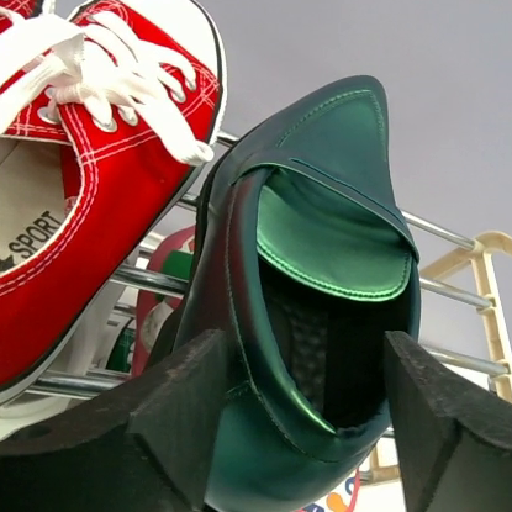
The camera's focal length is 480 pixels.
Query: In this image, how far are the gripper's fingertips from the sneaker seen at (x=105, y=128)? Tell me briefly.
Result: I'd put it at 110 millimetres.
